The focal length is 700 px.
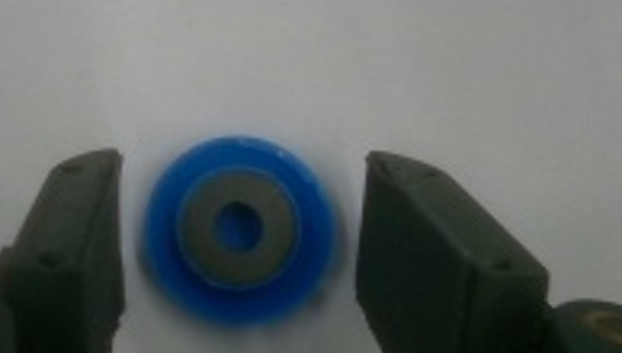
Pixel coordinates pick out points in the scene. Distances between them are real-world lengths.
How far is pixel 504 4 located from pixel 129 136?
7.0 cm

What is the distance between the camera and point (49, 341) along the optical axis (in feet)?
0.217

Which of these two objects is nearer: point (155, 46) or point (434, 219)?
point (434, 219)

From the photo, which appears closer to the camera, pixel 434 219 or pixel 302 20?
pixel 434 219

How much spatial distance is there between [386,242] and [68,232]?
0.127 ft

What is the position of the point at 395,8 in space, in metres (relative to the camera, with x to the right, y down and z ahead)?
(0.014, -0.030, 0.126)

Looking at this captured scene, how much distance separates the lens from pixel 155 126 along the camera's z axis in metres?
0.116

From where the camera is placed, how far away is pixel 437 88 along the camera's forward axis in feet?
0.411

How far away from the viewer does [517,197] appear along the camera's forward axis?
0.409 feet

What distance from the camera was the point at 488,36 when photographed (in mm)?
128

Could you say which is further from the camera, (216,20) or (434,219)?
(216,20)

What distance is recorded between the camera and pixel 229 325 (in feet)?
0.372

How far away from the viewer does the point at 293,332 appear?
0.377ft

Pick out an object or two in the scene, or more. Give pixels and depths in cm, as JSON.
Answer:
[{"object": "small round blue disc", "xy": [238, 232], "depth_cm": 11.2}]

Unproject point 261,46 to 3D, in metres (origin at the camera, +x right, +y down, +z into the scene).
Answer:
(-0.009, -0.023, 0.121)

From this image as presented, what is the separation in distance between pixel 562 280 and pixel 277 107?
54 mm

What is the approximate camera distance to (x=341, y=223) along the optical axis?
0.119m

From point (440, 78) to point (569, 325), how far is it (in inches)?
2.51
